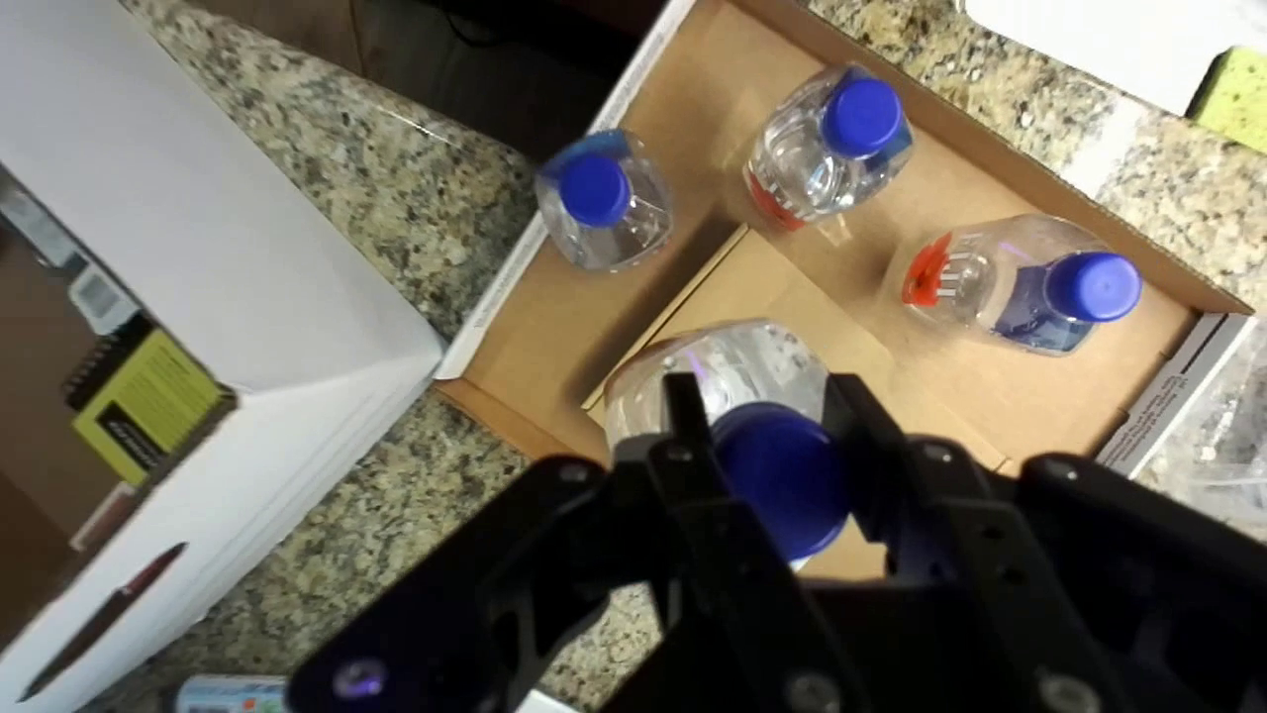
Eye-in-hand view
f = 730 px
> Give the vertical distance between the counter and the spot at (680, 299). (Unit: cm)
2.7 centimeters.
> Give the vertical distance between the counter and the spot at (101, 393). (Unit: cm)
4.5 centimeters.
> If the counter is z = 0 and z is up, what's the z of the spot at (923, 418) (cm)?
2.9 centimeters.
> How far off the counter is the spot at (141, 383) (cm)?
4.6 centimeters.
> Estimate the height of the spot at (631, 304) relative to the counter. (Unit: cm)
0.0 centimeters.
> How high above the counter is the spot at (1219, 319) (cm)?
1.9 centimeters.
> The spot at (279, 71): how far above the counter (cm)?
0.0 centimeters.
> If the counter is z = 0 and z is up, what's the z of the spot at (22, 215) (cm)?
2.6 centimeters.
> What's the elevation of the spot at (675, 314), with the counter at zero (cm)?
2.8 centimeters.
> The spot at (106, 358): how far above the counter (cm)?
2.7 centimeters.
